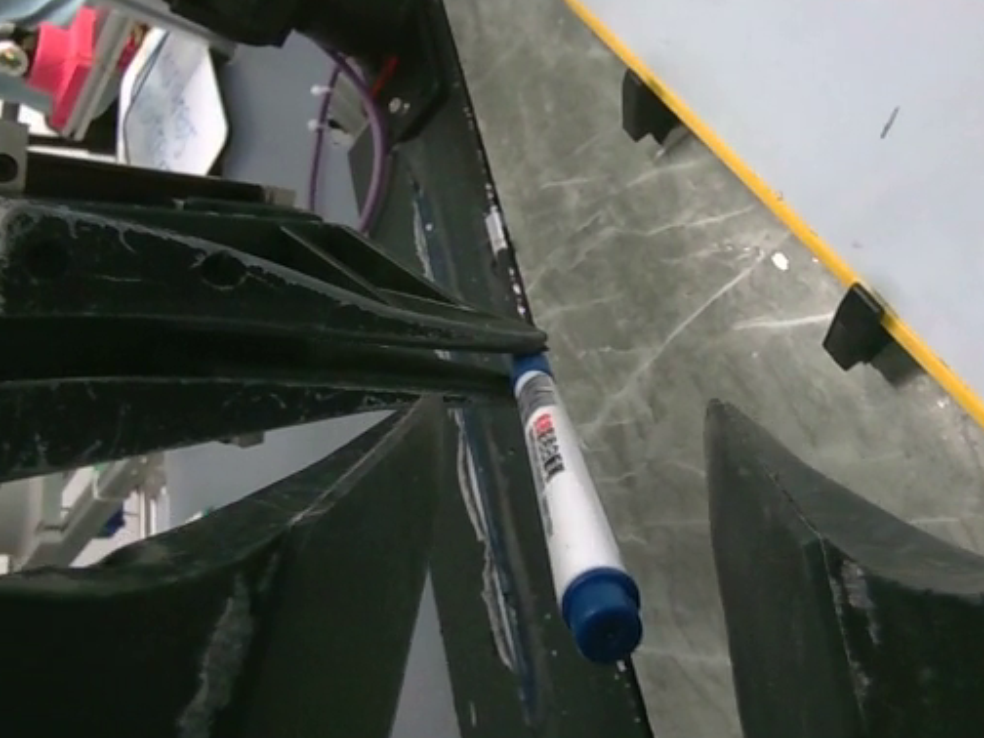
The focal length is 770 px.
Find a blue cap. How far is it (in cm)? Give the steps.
Position in the image: (604, 598)
Endpoints: (602, 569), (602, 662)
Span in pixels = 662 - 569 = 93 px
Physical span ≈ 1.1 cm
Distance from the camera = focal length * physical span / span in pixels = 770 * 1.1 / 93 = 9.1 cm
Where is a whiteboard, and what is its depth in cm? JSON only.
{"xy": [945, 57], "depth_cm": 19.2}
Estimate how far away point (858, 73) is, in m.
0.222
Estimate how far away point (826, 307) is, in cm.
28.5
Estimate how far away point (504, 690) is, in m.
0.360
